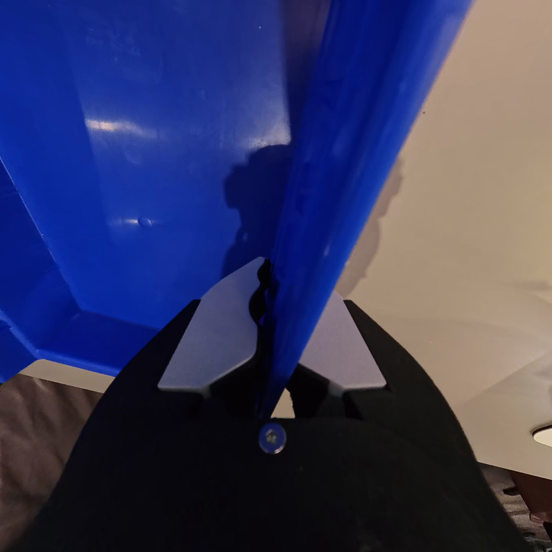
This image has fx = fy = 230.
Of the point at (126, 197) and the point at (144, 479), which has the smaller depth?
The point at (144, 479)
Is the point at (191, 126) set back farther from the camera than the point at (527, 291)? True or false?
False
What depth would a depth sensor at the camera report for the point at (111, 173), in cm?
14.4 cm
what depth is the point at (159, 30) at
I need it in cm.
10.0 cm
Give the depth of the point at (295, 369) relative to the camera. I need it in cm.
7.1 cm
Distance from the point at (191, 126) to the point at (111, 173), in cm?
6.4 cm
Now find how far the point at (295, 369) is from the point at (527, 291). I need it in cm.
18.1 cm
